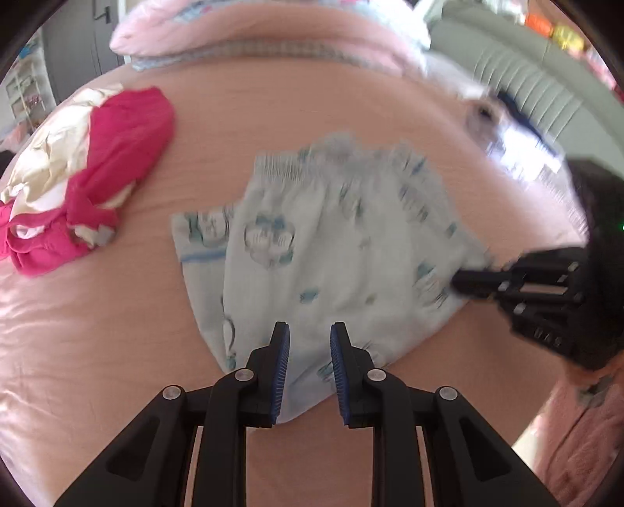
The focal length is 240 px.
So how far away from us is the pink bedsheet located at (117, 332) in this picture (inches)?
5 in

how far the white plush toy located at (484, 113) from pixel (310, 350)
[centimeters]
55 cm

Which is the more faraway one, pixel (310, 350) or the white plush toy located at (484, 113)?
the white plush toy located at (484, 113)

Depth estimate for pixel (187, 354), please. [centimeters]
12 cm

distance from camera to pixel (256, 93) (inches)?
12 in

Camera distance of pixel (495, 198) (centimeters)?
26 cm

